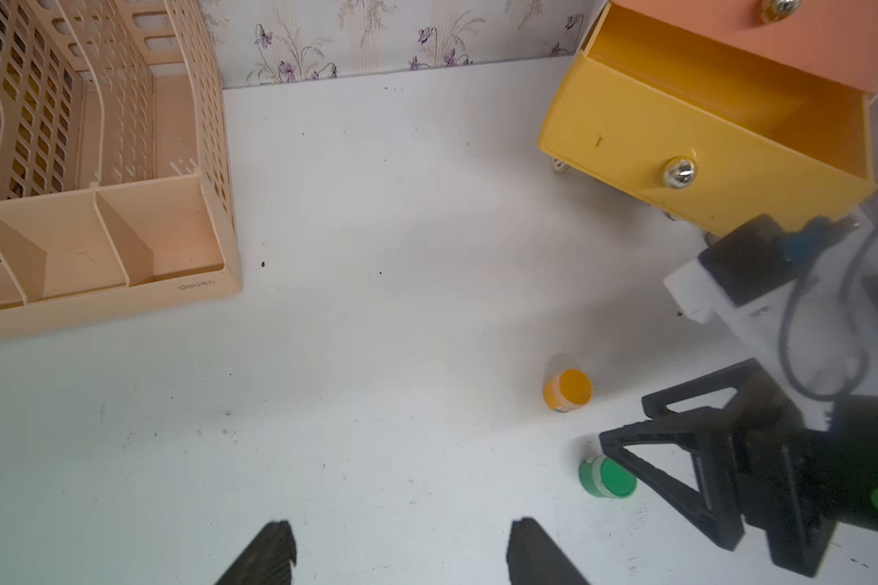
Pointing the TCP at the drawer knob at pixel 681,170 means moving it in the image up.
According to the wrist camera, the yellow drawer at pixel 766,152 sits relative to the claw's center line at 2.8 inches up.
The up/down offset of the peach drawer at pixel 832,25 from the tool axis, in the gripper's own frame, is 5.8 inches up.
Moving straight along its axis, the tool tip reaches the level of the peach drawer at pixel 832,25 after 10.3 inches.
